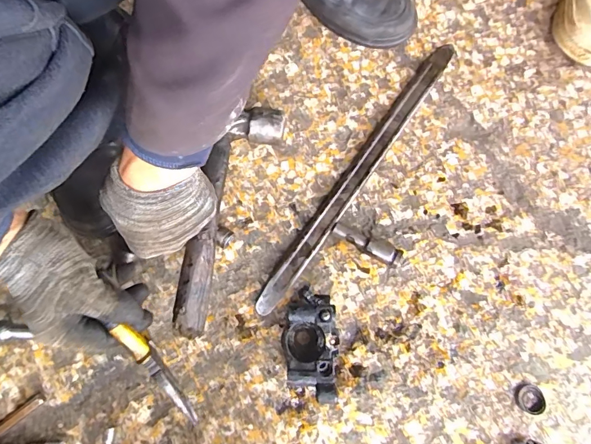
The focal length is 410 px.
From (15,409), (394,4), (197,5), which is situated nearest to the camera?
(197,5)

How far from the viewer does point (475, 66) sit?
1.664 feet

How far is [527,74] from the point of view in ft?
1.67

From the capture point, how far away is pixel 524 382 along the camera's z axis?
43.0cm

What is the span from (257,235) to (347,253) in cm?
10.2

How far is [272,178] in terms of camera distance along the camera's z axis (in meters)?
0.47

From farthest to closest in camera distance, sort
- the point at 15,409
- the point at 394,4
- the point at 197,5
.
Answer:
the point at 394,4 > the point at 15,409 > the point at 197,5

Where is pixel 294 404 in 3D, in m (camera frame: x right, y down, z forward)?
(-0.001, 0.188, 0.422)

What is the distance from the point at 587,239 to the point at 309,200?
1.052 feet

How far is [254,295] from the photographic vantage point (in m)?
0.45

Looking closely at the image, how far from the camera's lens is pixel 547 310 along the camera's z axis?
1.472 feet

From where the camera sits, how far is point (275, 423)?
0.42 meters

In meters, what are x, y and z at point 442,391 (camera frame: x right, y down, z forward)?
(0.153, 0.177, 0.427)

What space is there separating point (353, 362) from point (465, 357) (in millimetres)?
120

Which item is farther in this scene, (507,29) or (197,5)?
(507,29)

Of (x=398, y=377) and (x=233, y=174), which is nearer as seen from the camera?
(x=398, y=377)

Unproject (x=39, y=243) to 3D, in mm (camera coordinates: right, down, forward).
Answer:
(-194, 16, 310)

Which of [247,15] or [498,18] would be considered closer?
[247,15]

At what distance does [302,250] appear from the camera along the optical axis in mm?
447

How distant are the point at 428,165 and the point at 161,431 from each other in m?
0.41

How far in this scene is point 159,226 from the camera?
0.36 meters

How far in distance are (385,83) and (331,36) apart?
0.297 ft

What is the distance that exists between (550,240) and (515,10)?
0.30 metres
